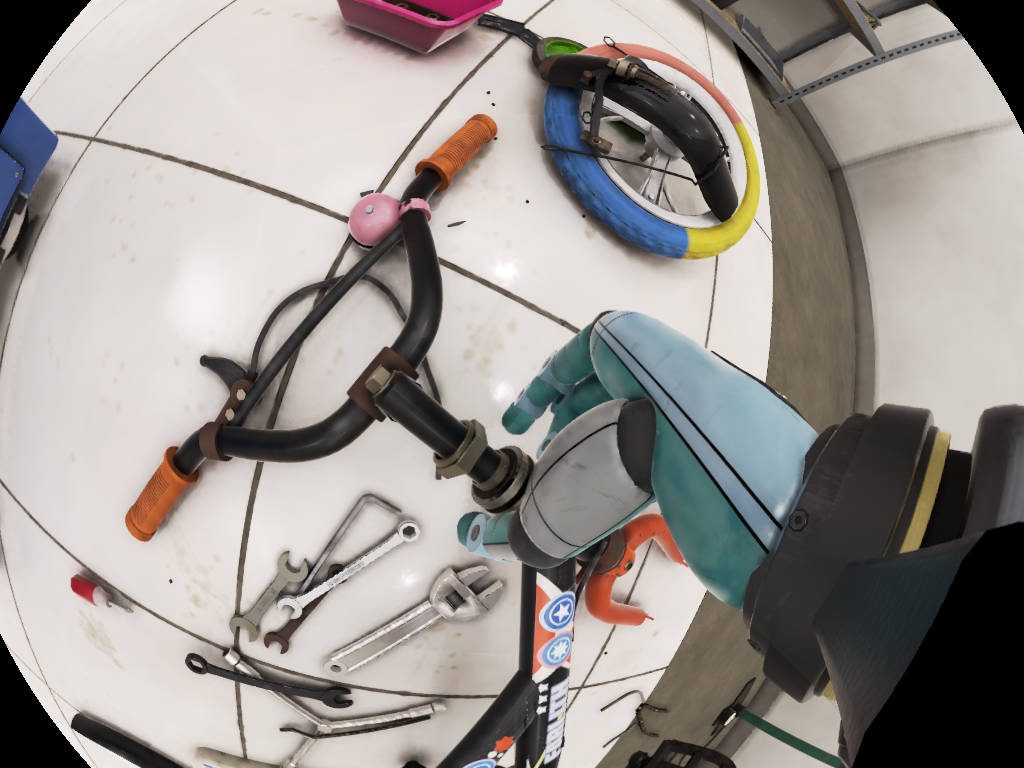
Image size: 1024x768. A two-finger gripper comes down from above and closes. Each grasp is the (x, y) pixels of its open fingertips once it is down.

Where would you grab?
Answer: [[101, 579], [109, 611]]

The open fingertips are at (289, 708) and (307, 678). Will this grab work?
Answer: Yes

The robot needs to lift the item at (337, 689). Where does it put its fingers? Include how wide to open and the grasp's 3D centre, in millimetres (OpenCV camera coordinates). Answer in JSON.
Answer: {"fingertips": [[281, 707], [329, 710]], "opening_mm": 53, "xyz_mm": [-207, 327, 186]}

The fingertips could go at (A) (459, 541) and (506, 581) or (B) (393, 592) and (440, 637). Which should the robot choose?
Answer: B

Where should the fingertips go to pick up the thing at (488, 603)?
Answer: [[384, 611], [419, 637]]

